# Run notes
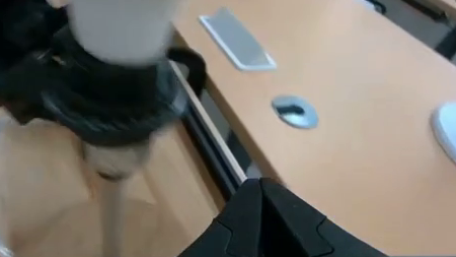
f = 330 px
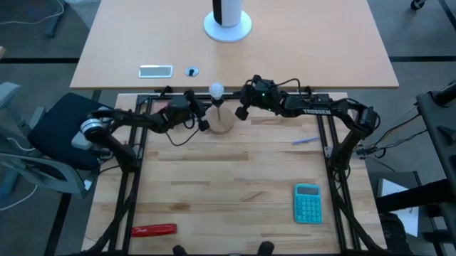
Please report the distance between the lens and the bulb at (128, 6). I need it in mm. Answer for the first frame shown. Approximately 147 mm
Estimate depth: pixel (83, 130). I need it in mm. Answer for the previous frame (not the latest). Approximately 176 mm
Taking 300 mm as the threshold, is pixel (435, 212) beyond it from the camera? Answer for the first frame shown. Yes
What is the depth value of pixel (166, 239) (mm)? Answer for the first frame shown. Approximately 314 mm
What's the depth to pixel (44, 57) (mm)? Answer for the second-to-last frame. Approximately 185 mm
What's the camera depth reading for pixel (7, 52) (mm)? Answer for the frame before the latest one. Approximately 178 mm
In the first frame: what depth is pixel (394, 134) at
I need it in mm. Approximately 539 mm
